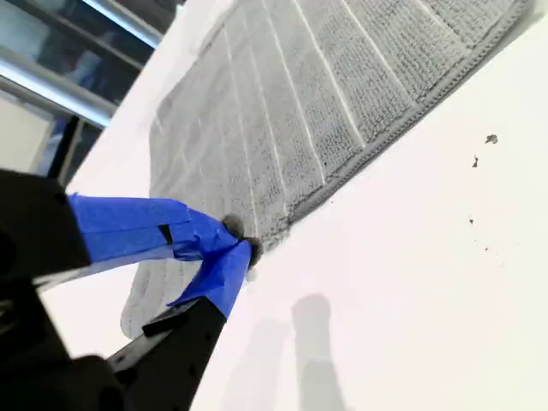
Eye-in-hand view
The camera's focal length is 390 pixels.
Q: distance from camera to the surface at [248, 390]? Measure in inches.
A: 6.5 in
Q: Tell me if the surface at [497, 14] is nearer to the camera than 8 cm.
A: No
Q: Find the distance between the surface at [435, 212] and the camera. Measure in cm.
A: 12.7 cm
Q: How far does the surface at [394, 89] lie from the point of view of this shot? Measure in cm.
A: 16.1 cm
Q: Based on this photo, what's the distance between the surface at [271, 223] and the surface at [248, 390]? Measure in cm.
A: 7.5 cm
